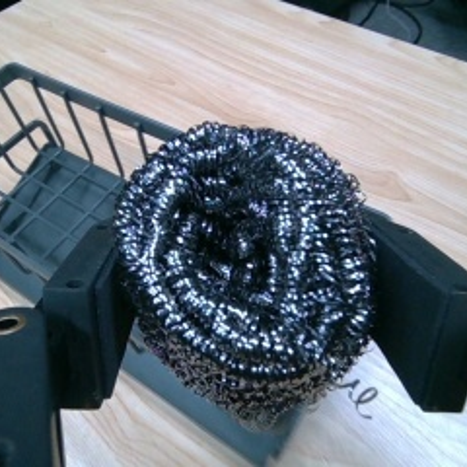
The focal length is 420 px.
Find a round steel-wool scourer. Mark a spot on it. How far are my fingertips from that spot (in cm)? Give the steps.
Where the fingertips would meet: at (246, 258), depth ≈ 11.2 cm
Round steel-wool scourer: at (279, 228), depth ≈ 8.3 cm
Ahead = object depth − fingertip depth = 8.3 − 11.2 = -2.9 cm
Right of the fingertips ≈ 0.4 cm
Down from the fingertips ≈ -0.7 cm
Total distance = √(ahead² + right² + down²) = √((-2.9)² + 0.4² + (-0.7)²) = 3.0 cm
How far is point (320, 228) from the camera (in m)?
0.08
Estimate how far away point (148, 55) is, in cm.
42.2
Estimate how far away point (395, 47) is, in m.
0.39
